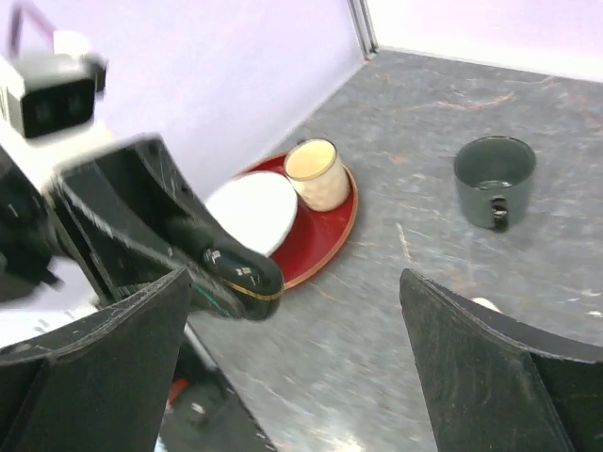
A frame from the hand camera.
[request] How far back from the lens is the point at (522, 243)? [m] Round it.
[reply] 0.46 m
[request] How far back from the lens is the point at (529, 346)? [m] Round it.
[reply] 0.07 m
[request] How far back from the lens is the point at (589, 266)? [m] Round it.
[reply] 0.42 m
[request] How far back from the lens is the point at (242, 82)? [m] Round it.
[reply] 0.76 m
